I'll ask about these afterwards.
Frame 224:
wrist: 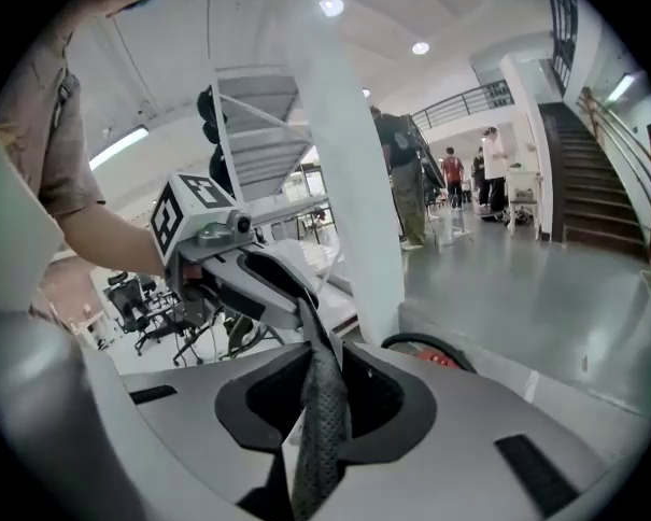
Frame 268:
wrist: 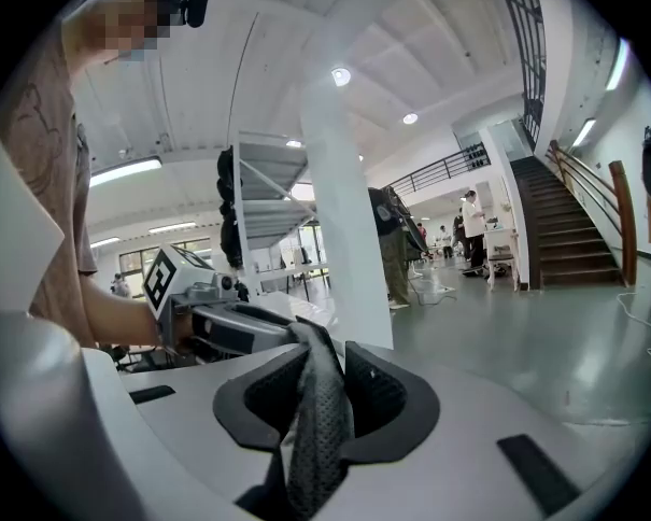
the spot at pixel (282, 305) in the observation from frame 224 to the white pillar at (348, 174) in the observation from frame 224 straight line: 26.2 inches
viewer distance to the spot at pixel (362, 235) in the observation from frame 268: 32.6 inches
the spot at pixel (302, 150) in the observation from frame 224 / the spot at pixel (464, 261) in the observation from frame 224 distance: 62.9 inches
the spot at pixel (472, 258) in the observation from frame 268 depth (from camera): 96.6 inches
